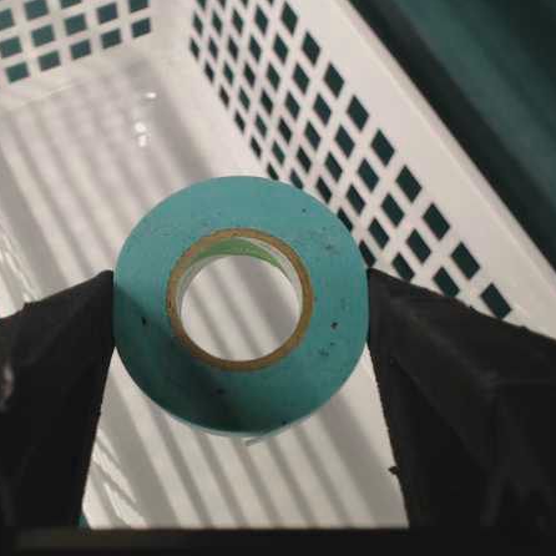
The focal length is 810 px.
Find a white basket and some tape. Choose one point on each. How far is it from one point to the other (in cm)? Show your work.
White basket: pixel (330, 96), depth: about 28.5 cm
Tape: pixel (330, 318), depth: about 14.1 cm
Difference in the image plane: about 7.2 cm
Depth difference = 28.5 - 14.1 = 14.4 cm
Total distance = sqrt(difference in the image plane^2 + depth difference^2) = sqrt(7.2^2 + 14.4^2) = 16.1 cm
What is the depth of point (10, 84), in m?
0.37
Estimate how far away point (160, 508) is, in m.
0.31
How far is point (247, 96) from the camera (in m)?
0.35
